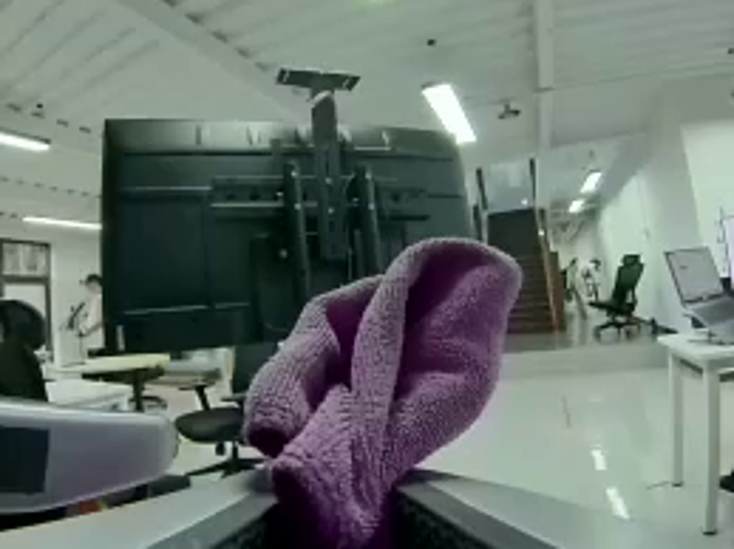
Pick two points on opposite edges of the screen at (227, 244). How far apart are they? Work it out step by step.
Real size ≈ 116.1 cm
Edges: (99, 257), (466, 222)
Size in pixels = √((466 - 99)² + (257 - 222)²) = 369 px
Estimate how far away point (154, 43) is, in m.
2.588
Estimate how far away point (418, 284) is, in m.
0.125
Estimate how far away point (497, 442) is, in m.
2.760
